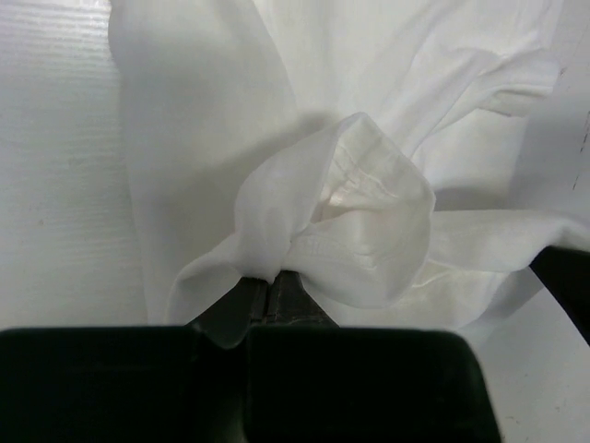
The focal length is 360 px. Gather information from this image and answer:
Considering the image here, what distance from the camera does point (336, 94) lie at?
0.646 feet

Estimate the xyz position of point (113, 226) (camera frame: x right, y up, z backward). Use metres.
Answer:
(-0.093, -0.001, -0.193)

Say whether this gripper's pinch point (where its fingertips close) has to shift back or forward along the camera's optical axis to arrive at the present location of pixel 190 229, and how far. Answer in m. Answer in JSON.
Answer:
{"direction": "forward", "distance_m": 0.055}

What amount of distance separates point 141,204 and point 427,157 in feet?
0.584

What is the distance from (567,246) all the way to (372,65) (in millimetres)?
143

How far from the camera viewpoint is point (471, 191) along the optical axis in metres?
0.263

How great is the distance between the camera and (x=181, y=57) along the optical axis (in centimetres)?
16.9

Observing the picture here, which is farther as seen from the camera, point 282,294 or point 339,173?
point 339,173

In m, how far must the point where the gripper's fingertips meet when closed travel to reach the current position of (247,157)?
0.073

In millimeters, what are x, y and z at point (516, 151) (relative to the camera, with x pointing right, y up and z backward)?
(167, 53, -262)

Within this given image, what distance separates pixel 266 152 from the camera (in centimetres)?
19.7

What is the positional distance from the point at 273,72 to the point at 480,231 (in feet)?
0.447

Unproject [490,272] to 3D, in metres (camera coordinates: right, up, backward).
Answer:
(0.109, -0.026, -0.194)

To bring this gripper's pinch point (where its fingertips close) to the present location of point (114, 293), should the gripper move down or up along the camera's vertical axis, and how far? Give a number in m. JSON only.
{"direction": "down", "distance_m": 0.023}

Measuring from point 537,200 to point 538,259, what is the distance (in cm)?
12.6

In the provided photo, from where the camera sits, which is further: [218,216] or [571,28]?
[571,28]

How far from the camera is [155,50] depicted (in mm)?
164

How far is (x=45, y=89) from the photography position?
15.9cm

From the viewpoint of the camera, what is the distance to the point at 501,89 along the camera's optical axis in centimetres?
22.5

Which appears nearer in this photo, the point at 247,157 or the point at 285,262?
the point at 285,262

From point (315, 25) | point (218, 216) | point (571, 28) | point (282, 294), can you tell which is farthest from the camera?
point (571, 28)

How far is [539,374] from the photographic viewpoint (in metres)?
0.403

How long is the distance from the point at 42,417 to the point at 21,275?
0.649 ft

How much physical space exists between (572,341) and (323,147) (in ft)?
1.368

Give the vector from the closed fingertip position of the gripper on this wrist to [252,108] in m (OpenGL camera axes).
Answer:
(-0.013, 0.077, -0.038)

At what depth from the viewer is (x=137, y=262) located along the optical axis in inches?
8.07

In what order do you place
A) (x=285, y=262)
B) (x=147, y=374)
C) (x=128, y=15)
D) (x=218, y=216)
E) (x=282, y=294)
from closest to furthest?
1. (x=147, y=374)
2. (x=282, y=294)
3. (x=285, y=262)
4. (x=128, y=15)
5. (x=218, y=216)
